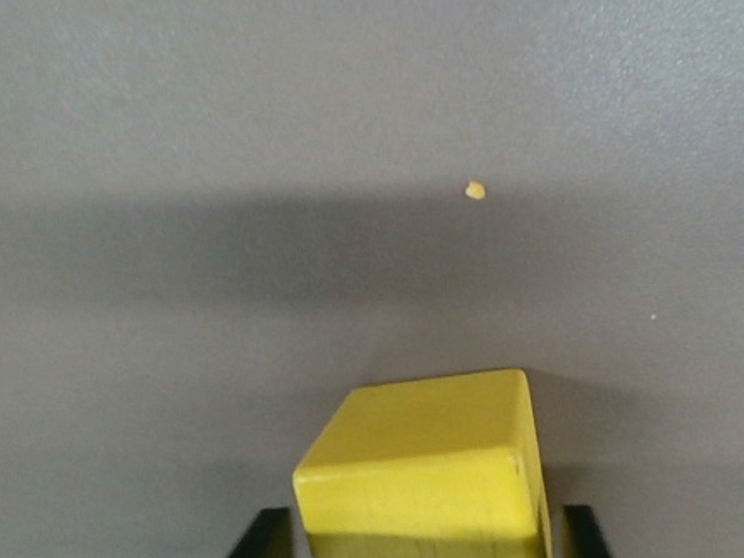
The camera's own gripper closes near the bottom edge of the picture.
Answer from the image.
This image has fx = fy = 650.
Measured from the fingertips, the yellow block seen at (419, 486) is 5 centimeters away.
